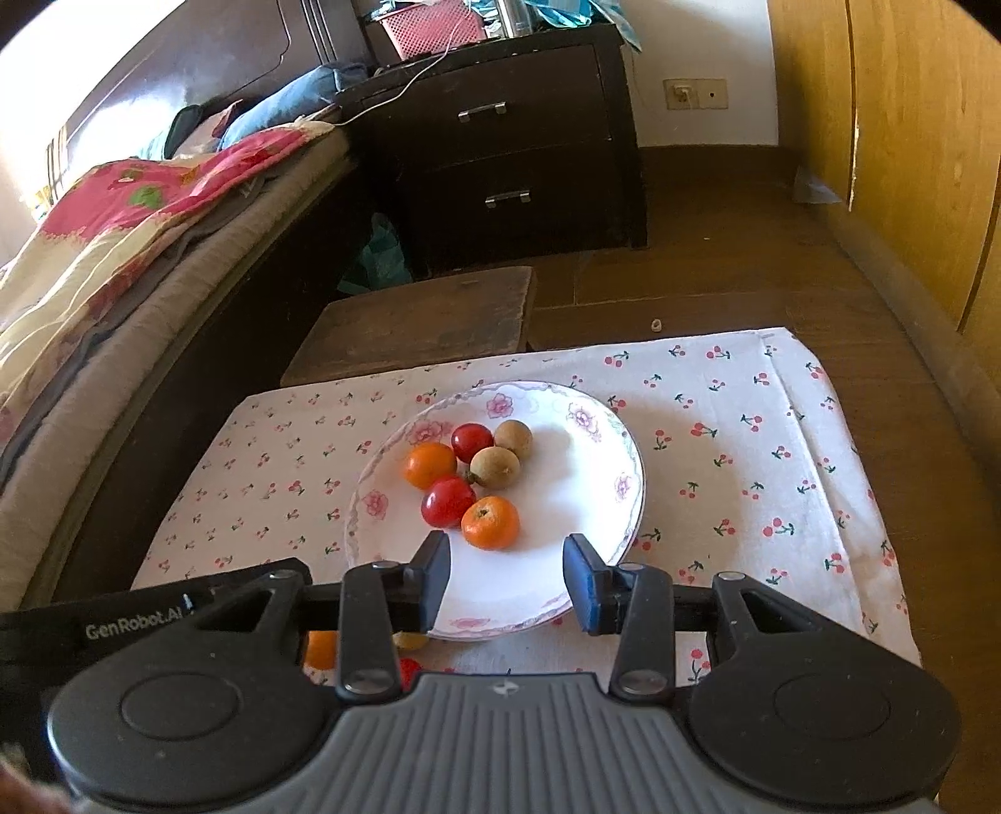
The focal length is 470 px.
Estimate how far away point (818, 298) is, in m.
0.72
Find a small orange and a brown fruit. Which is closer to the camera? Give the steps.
Small orange: pixel (492, 524), depth ≈ 26.5 cm
Brown fruit: pixel (495, 468), depth ≈ 29.3 cm
Compare the depths: 26.5 < 29.3
Closer: small orange
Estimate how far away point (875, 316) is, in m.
0.65
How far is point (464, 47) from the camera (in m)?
0.64
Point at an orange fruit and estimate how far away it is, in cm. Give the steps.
Position in the image: (429, 462)
Edge pixels: (404, 477), (452, 450)
Apparent size = sqrt((452 - 404)^2 + (477 - 450)^2) = 55 px
Actual size ≈ 3.7 cm
Distance from the camera = focal length * actual size / apparent size = 470 * 3.7 / 55 = 31.6 cm
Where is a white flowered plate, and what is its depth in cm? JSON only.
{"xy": [582, 479], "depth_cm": 29.3}
